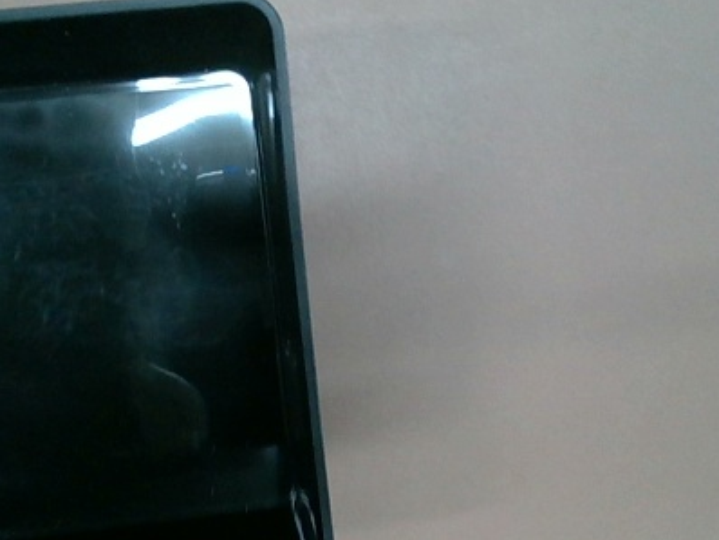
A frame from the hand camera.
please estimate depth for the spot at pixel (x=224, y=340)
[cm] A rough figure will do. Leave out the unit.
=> 34
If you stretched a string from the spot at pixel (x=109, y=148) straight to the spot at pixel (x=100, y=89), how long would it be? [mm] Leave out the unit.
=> 27
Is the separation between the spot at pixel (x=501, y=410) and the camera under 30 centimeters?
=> No.
